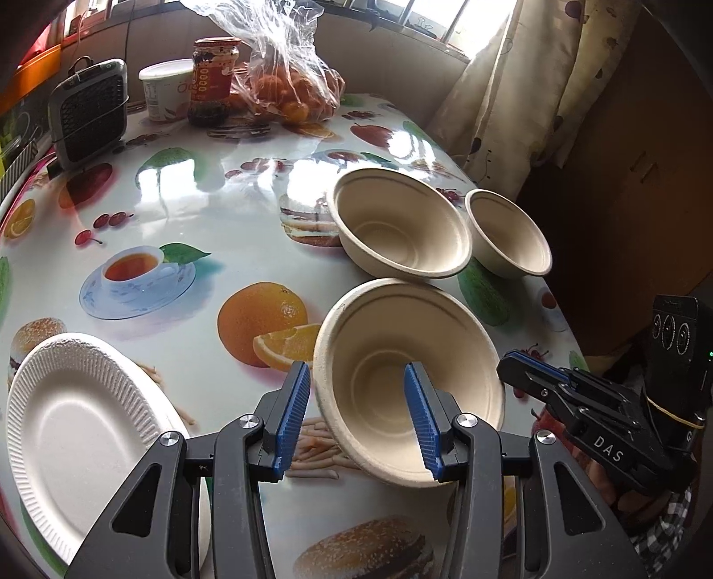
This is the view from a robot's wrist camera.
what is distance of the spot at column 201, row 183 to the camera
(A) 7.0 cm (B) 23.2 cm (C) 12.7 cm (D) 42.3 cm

B

